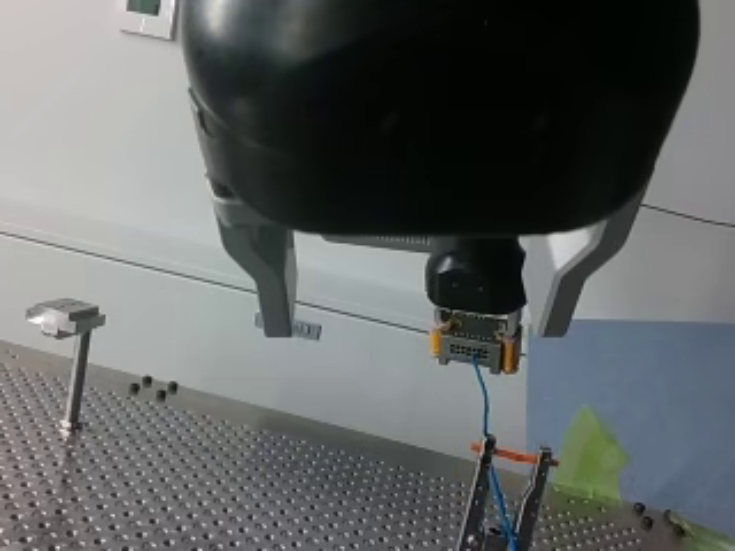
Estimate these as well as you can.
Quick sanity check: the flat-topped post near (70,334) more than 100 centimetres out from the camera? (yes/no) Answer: No.
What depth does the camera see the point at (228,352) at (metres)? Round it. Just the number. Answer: 1.23
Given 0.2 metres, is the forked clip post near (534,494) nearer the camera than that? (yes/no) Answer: No.
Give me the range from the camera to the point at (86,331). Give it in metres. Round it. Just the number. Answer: 0.57
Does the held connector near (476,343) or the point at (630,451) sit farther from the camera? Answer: point at (630,451)
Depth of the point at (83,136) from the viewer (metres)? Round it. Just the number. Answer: 1.50
